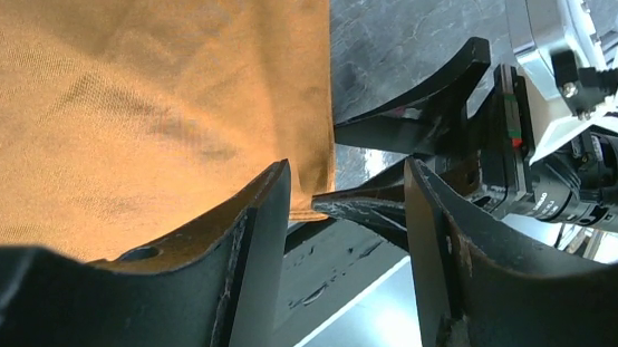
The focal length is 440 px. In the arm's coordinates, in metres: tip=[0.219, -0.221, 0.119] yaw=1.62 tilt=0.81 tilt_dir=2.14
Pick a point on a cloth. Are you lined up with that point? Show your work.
Cloth: at (160, 11)
Going straight down, the gripper lands at: (201, 71)
Error right in the picture ≈ -0.014 m
Error up in the picture ≈ 0.034 m
Picture right, in the arm's axes = (cos(yaw), sin(yaw)) = (cos(1.62), sin(1.62)) = (-0.049, 0.999)
Picture up, in the arm's axes = (-sin(yaw), cos(yaw)) = (-0.999, -0.049)
Move = error right * picture right + error up * picture up = -0.014 * (-0.049, 0.999) + 0.034 * (-0.999, -0.049) = (-0.033, -0.016) m
Goal = tip + move = (0.219, -0.221) + (-0.033, -0.016) = (0.186, -0.237) m
Distance to move = sqrt((-0.033)^2 + (-0.016)^2) = 0.037 m
Lined up (within 0.02 m)? 0.037 >= 0.02, so no
